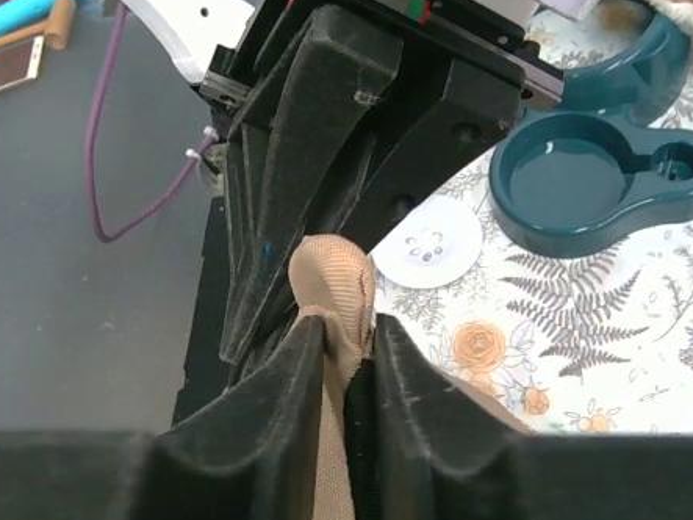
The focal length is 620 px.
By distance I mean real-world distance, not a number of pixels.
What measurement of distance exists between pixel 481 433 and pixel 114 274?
1.895 ft

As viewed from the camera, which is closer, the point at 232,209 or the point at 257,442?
the point at 257,442

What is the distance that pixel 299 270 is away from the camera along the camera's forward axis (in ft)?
0.49

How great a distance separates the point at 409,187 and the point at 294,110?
39mm

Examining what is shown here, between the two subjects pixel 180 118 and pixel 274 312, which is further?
pixel 180 118

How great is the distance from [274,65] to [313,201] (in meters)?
0.04

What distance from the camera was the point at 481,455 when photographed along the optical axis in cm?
6.6

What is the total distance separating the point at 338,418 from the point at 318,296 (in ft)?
0.09

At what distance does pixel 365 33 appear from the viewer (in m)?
0.14

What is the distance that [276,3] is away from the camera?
16.4 cm

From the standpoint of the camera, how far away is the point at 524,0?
0.485 feet

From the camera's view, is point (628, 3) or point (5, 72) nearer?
point (628, 3)

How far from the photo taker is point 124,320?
1.887ft

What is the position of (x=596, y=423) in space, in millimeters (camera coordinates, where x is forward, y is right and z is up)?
(413, 169, -110)

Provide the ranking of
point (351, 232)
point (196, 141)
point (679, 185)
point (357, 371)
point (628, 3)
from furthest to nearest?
1. point (196, 141)
2. point (628, 3)
3. point (679, 185)
4. point (351, 232)
5. point (357, 371)

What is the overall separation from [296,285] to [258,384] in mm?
56

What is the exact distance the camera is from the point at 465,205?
1.666ft

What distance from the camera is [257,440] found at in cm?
7.6

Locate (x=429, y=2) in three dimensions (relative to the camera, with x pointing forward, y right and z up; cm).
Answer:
(14.5, 2.0, 6.1)

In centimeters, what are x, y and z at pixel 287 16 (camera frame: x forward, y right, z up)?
(14.9, -1.4, 5.9)

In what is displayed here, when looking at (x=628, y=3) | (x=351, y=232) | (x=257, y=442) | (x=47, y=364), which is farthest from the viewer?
(x=47, y=364)

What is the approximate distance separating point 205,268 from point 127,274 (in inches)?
3.42

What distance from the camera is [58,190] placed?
2.225 feet
